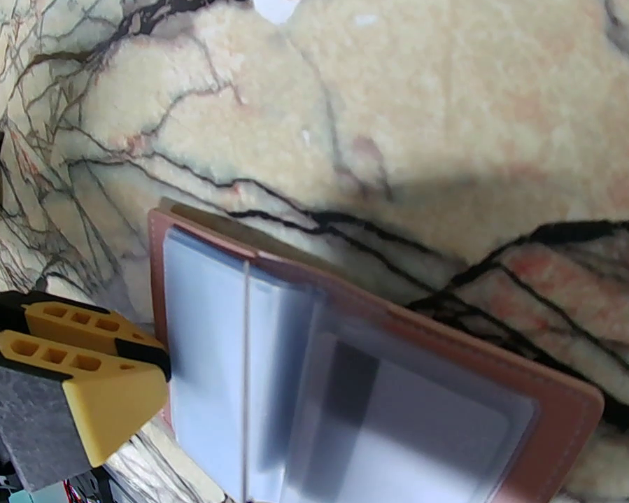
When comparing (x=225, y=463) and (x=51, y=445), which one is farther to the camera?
(x=225, y=463)

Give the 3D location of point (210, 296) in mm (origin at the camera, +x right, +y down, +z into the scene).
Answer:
(-32, 14, 144)

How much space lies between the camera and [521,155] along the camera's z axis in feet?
0.292

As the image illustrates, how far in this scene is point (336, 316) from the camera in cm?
11.8

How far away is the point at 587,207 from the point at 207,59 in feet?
0.393

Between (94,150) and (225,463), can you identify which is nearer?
(225,463)

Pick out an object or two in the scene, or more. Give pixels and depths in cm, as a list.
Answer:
- card (248, 383): 13.6 cm

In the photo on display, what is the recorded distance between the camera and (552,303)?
0.090 metres

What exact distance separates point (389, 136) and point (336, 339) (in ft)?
0.169

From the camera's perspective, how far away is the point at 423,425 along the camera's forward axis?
0.106 meters

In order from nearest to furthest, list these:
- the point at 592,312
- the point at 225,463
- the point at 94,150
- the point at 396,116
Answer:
the point at 592,312
the point at 396,116
the point at 225,463
the point at 94,150

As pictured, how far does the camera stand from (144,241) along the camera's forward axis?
0.606ft

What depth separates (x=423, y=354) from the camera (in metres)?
0.103

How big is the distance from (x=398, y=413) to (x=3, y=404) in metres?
0.125

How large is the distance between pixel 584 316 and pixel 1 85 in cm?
39.2

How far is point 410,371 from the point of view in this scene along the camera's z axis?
106mm

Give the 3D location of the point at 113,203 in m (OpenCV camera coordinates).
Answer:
(-0.089, -0.022, 0.197)

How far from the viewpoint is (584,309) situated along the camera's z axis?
3.36 inches
